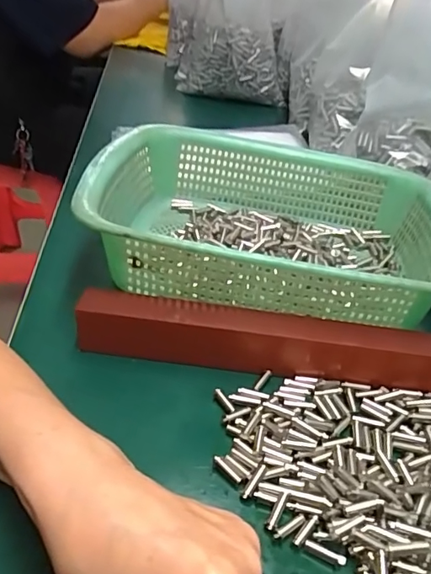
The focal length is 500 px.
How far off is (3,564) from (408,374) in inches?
10.66

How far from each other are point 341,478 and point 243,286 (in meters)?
0.191

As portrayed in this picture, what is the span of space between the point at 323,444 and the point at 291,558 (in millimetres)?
74

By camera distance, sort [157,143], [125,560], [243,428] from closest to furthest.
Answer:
1. [125,560]
2. [243,428]
3. [157,143]

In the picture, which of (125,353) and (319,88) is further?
(319,88)

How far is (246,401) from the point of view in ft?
1.062

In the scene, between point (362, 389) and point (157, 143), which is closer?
point (362, 389)

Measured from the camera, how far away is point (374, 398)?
0.335 m

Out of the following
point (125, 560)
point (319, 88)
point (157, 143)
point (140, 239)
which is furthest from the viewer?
point (319, 88)

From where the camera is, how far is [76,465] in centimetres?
20.5

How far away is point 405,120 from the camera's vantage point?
53.6cm

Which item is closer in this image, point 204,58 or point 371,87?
point 371,87

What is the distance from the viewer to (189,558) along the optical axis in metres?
0.171

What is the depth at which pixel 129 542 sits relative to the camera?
177mm

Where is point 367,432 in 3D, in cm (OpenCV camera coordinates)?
(9.8, 9.4, 31.1)

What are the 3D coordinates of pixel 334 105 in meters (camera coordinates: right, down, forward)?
(0.156, -0.233, 0.662)

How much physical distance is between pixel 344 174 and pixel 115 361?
298 millimetres

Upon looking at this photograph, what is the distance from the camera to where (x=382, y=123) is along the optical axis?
1.811 ft

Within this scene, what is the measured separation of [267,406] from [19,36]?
41.19 inches

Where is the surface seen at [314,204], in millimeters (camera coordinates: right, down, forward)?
(104, -84, 525)

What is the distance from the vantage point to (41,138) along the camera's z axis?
1219 mm

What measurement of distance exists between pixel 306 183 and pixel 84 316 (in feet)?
0.925

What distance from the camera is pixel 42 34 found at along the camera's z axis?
1.078 meters
